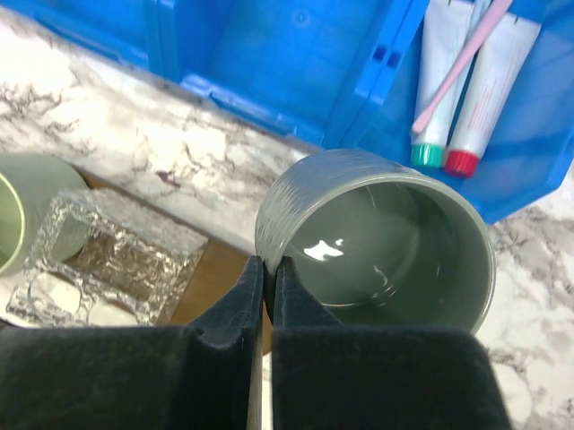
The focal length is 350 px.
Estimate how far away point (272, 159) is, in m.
0.35
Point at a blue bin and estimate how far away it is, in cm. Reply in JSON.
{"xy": [293, 66], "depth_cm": 34.0}
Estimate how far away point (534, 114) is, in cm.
29.1
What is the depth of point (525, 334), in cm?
37.6
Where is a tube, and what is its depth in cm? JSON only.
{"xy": [503, 54], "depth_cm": 32.8}
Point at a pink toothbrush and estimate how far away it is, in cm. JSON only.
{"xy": [489, 24], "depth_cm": 32.6}
